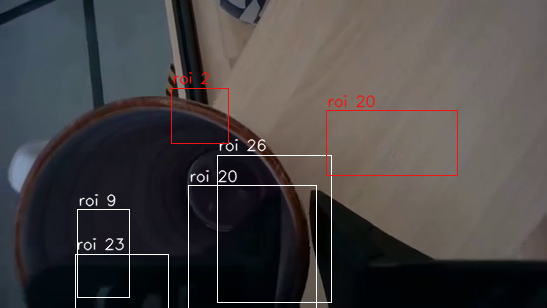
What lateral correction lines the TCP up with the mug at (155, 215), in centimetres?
left: 7.4

